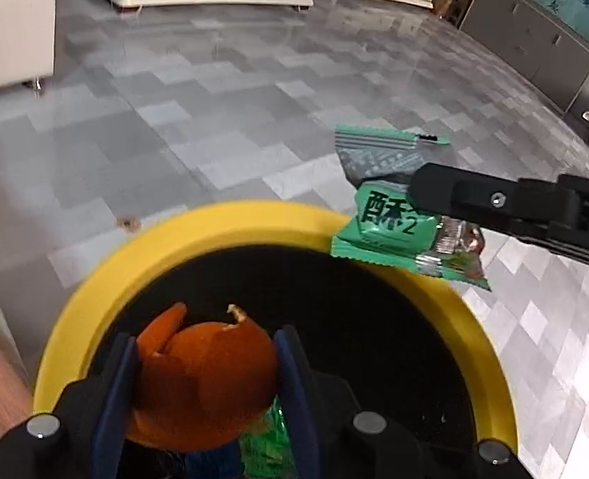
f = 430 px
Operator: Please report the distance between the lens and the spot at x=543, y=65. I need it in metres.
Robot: about 3.689 metres
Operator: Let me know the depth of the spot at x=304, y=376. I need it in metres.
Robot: about 0.097 metres
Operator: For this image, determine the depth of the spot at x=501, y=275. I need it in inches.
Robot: about 52.6 inches
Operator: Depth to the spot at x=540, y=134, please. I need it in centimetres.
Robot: about 269.0 centimetres
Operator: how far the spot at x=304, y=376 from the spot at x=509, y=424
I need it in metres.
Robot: about 0.212 metres
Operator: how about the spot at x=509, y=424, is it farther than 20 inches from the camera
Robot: no
